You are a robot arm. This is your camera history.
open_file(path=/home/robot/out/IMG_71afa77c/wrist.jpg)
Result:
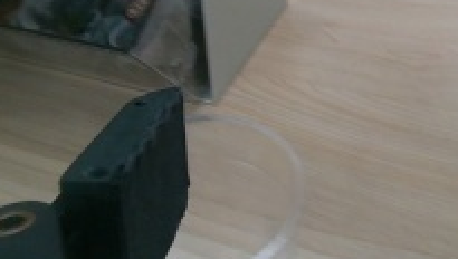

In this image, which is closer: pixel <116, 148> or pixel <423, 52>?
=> Pixel <116, 148>.
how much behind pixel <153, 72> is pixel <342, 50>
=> 4.6 cm.
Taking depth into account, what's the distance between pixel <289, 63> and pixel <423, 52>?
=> 9.4 cm.
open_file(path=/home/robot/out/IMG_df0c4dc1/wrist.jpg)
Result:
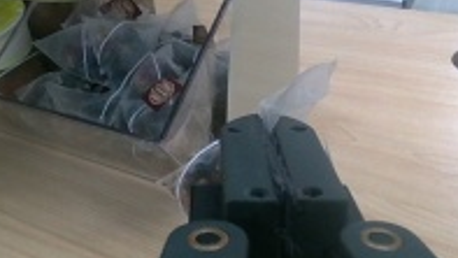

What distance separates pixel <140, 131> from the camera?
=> 26.3 cm.
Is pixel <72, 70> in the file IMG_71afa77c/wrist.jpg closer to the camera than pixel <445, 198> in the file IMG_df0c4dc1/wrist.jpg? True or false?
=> False.
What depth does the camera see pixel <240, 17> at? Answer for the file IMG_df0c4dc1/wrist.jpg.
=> 26.6 cm.
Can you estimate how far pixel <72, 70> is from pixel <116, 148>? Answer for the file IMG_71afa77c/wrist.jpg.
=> 31.4 cm.
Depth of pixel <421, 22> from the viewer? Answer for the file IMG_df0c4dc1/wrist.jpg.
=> 47.5 cm.
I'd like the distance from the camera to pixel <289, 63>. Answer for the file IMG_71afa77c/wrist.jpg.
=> 33.9 cm.
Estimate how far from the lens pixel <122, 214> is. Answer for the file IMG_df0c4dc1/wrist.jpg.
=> 30.5 cm.
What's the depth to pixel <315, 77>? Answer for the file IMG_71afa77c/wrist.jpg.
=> 32.5 cm.
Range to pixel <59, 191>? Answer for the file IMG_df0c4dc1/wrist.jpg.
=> 32.4 cm.
